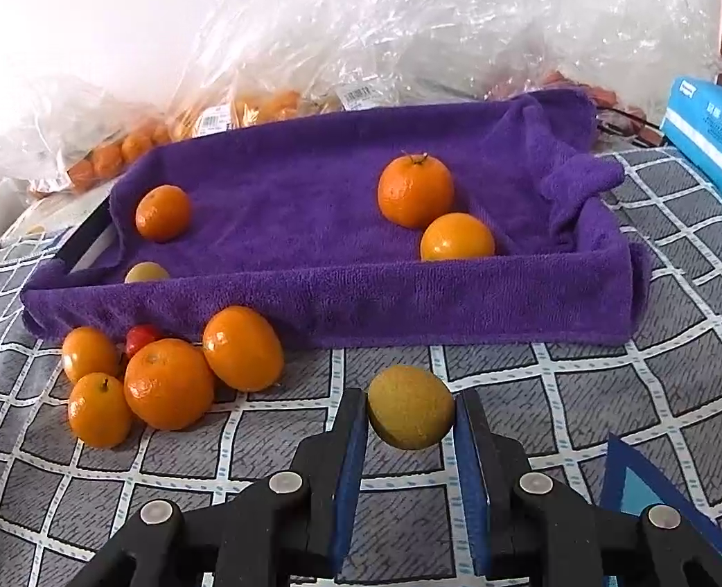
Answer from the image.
the spot at <262, 256> vs the spot at <505, 348>, which is further away
A) the spot at <262, 256>
B) the spot at <505, 348>

A

Between the spot at <493, 62> and the spot at <520, 228>, which is further from where the shot was taken?
A) the spot at <493, 62>
B) the spot at <520, 228>

A

Please estimate how far the spot at <505, 348> lies from the spot at <630, 283>.
A) 59 millimetres
B) 13 millimetres
C) 28 millimetres
D) 124 millimetres

A

Could you estimate how far the spot at <650, 6> is from the camera?
A) 59 millimetres
B) 623 millimetres
C) 284 millimetres
D) 129 millimetres

C

Of the two, the spot at <365, 67> and the spot at <630, 283>, which is closest to the camera?
A) the spot at <365, 67>
B) the spot at <630, 283>

B

Estimate the distance that separates the spot at <493, 62> and the spot at <262, 256>.
A) 129 millimetres
B) 250 millimetres
C) 67 millimetres
D) 483 millimetres

B

